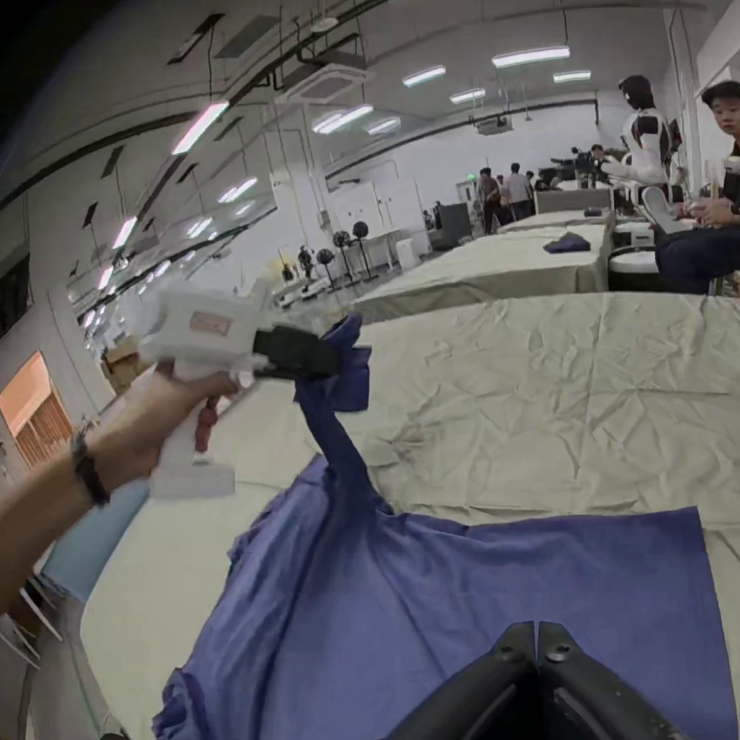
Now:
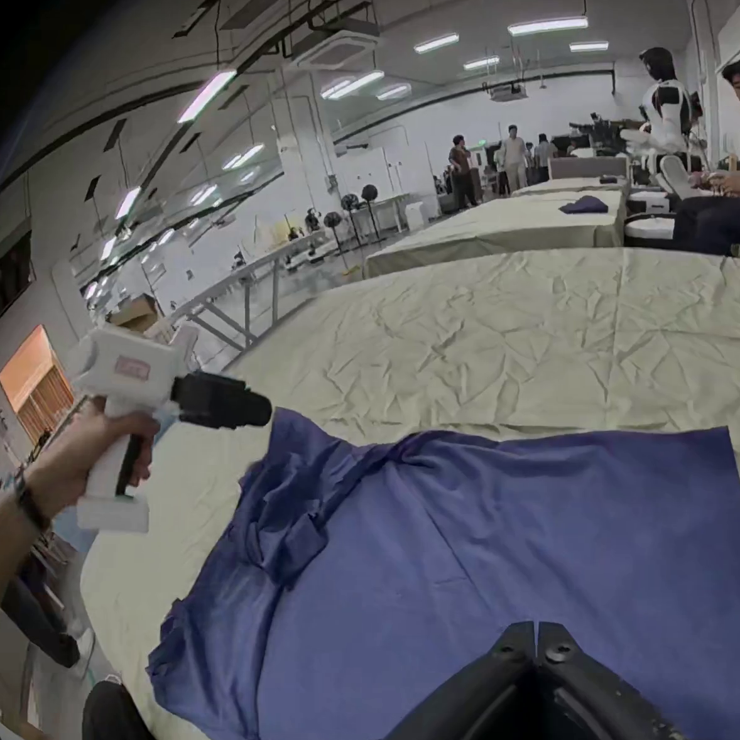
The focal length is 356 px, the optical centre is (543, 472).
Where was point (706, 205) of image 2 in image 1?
[688, 238]
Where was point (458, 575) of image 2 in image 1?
[429, 667]
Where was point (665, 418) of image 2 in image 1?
[635, 496]
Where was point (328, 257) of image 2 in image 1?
[321, 294]
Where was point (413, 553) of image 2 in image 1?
[387, 642]
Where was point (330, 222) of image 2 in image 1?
[323, 258]
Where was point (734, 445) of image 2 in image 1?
[704, 524]
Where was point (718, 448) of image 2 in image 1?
[687, 530]
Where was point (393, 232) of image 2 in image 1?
[384, 269]
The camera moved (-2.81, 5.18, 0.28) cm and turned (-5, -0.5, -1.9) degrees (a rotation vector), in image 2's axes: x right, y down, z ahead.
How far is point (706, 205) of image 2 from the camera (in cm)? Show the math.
Match in image 1: (688, 238)
Lens distortion: too large to triangulate
Depth by eye ≈ 111.3 cm
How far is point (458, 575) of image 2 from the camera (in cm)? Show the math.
Match in image 1: (429, 667)
Lens distortion: too large to triangulate
Depth by eye ≈ 25.7 cm
